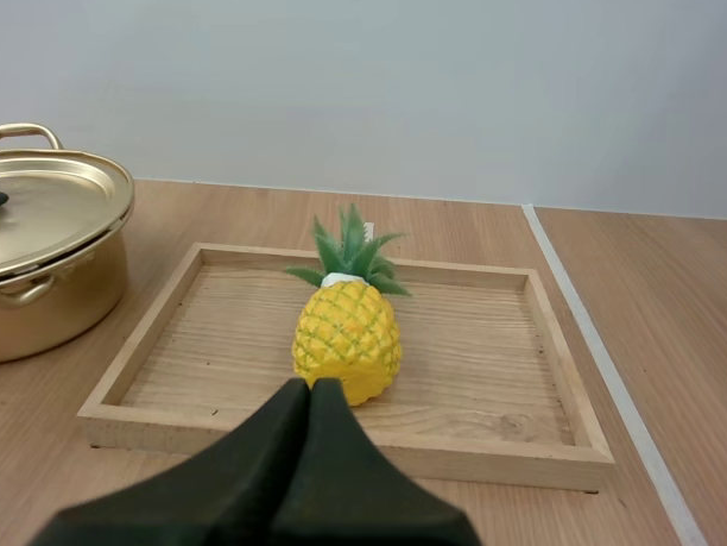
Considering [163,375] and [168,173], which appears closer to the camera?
[163,375]

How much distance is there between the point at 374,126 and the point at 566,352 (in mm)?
275

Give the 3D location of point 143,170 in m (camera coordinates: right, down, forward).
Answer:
(-0.232, -0.108, 0.487)

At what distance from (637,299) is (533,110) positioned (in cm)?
19.2

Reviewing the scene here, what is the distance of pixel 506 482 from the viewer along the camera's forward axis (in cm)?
23.1

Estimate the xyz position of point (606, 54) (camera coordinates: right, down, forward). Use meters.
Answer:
(0.209, -0.188, 0.393)

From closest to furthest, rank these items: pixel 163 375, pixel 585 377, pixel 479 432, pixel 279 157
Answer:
pixel 479 432 → pixel 163 375 → pixel 585 377 → pixel 279 157

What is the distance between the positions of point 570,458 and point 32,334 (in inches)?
11.99

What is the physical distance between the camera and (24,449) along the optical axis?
9.29 inches

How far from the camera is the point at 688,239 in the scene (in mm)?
440

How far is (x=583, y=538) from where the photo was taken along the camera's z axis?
0.695ft

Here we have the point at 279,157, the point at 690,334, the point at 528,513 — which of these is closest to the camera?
the point at 528,513

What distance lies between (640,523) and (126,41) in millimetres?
513

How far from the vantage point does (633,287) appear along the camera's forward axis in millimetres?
373

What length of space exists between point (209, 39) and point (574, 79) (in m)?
0.33

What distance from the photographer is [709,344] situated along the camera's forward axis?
1.059ft

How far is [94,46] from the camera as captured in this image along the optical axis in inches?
16.38

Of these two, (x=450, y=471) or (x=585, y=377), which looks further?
(x=585, y=377)

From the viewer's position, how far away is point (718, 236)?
0.45 metres

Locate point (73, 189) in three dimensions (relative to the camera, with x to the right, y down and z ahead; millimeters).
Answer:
(-199, -57, 315)

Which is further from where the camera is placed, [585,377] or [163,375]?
[585,377]

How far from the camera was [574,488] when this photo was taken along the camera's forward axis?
22.9 cm

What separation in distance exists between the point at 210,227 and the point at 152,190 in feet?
0.34
